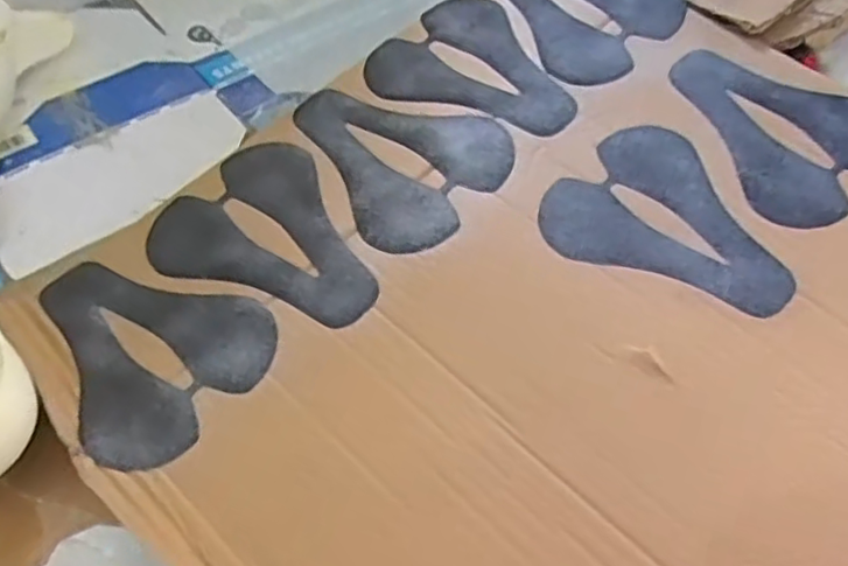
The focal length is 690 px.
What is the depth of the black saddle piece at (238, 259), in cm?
69.6
